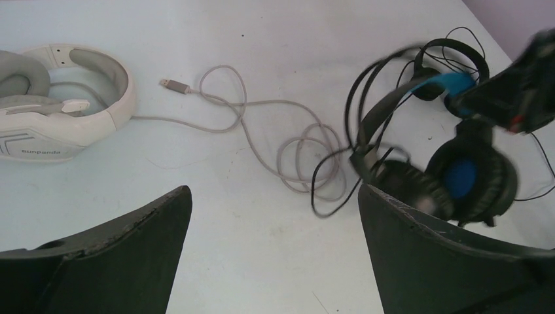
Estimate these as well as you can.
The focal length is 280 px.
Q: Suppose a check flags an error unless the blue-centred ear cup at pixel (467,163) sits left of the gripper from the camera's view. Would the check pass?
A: no
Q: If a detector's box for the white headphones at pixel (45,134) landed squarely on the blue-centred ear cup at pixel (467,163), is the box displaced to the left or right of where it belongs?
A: right
